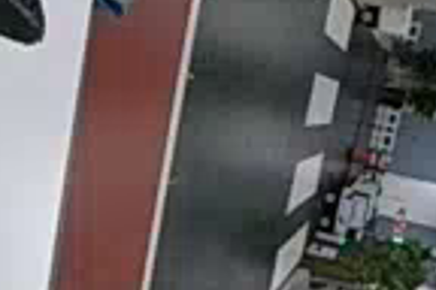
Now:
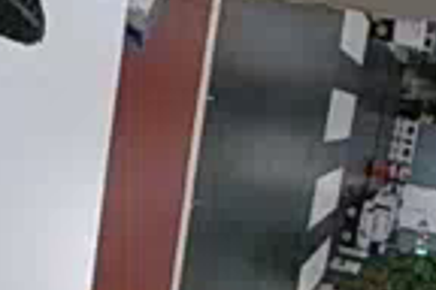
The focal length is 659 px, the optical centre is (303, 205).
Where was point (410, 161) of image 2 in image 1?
[390, 149]
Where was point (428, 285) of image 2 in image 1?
[404, 273]
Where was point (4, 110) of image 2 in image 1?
out of view
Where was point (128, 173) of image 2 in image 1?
[104, 149]
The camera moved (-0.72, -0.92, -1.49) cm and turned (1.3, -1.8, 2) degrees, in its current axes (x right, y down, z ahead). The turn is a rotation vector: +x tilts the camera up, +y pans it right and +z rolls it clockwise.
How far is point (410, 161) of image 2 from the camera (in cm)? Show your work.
In image 1: (390, 149)
Lens distortion: small
Without the rotation = (390, 149) rotated by (-1.3, 1.8, -2) degrees = (409, 160)
Disparity in x = 409 - 410 = -1 px, too small to triangulate
Depth ≈ 1334.4 cm
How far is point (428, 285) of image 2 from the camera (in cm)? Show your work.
In image 1: (404, 273)
Lens distortion: small
Without the rotation = (404, 273) rotated by (-1.3, 1.8, -2) degrees = (428, 285)
Disparity in x = 428 - 428 = 0 px, too small to triangulate
Depth ≈ 945.1 cm
